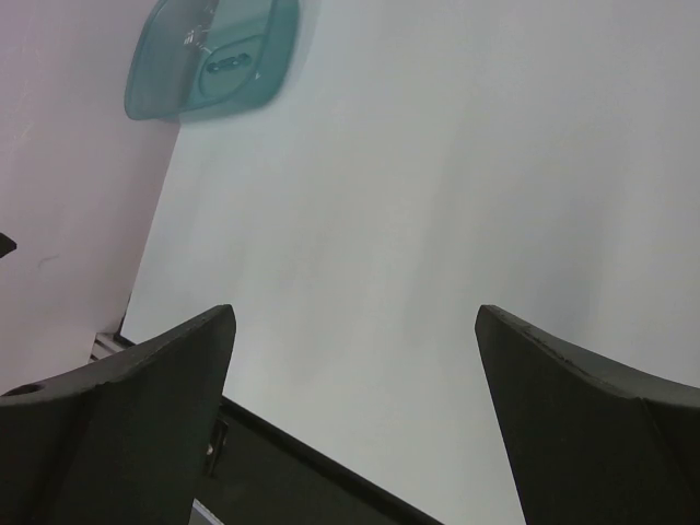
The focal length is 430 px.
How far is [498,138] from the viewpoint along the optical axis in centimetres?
42.7

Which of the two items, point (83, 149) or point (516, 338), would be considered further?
point (83, 149)

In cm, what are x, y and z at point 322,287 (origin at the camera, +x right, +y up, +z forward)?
(-2.9, -4.5, 51.7)

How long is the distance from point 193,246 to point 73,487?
25.50 inches

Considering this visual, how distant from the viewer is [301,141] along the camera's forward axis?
58.8 centimetres

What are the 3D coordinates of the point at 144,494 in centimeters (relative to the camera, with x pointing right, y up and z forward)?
(-4.5, -5.5, 9.3)

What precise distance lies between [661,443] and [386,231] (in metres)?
0.419

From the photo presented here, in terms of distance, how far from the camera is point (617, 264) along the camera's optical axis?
0.345 m

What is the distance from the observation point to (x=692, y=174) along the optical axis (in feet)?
1.074

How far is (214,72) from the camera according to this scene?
2.458 feet

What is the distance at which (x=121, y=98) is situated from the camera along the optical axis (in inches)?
30.96

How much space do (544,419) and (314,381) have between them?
0.421 meters

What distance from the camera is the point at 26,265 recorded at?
0.716 metres

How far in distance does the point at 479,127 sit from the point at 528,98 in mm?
52

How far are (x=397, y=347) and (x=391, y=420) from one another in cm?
7.5

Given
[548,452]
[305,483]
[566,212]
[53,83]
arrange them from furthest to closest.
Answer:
[53,83], [305,483], [566,212], [548,452]

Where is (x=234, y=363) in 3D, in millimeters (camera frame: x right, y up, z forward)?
(-152, -156, 579)

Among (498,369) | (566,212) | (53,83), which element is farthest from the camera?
(53,83)

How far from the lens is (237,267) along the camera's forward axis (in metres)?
0.614

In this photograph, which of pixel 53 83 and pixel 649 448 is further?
pixel 53 83

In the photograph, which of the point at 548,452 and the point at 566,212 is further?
the point at 566,212

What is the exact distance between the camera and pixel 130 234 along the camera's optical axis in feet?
2.749

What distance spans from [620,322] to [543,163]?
0.513 feet
